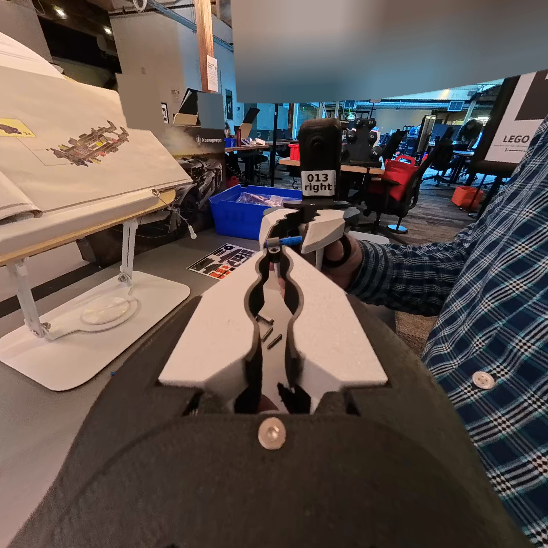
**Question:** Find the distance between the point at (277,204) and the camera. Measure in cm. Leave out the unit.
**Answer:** 72.6

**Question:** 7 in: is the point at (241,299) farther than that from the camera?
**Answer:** nope

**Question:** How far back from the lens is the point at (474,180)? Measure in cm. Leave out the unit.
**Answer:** 443.6

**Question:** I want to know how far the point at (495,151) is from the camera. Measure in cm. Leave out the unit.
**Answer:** 46.2

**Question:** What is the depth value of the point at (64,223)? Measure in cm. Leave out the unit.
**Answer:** 23.5

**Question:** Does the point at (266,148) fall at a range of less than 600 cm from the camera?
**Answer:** yep

